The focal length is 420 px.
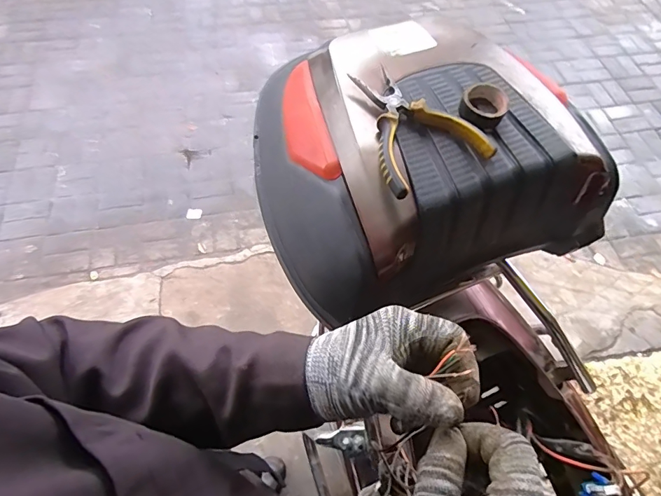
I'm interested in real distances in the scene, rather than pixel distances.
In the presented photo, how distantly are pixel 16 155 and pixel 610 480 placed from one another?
2.581 metres

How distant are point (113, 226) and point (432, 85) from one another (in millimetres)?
1778

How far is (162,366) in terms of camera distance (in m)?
0.295

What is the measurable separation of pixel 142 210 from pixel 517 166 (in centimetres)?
184.7

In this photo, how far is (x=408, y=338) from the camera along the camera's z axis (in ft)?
0.896

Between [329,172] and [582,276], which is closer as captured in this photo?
[329,172]

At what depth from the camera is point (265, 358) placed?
278 millimetres

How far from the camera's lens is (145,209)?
1.938 metres

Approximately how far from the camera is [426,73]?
1.454 ft

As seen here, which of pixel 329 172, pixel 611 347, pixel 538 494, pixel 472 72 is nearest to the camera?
pixel 538 494

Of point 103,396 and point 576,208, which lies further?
point 576,208

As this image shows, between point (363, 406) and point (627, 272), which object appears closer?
point (363, 406)

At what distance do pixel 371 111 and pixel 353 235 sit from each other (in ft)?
0.431

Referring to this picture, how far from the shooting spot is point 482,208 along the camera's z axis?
0.411 m

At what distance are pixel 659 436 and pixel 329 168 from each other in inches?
61.66

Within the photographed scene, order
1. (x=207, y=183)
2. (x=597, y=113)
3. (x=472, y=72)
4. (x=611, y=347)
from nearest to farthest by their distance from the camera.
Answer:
(x=472, y=72)
(x=611, y=347)
(x=207, y=183)
(x=597, y=113)

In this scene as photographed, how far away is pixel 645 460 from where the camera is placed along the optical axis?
1.311 m

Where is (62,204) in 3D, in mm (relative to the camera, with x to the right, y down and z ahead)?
(-1235, -199, 1946)

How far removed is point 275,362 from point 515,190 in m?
0.290

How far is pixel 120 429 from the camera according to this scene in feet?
0.811

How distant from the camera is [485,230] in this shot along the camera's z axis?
1.453ft

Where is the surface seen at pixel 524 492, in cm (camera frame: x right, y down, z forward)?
(10.2, 12.9, 22.3)

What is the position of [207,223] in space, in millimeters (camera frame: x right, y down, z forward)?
(-562, -114, 1930)
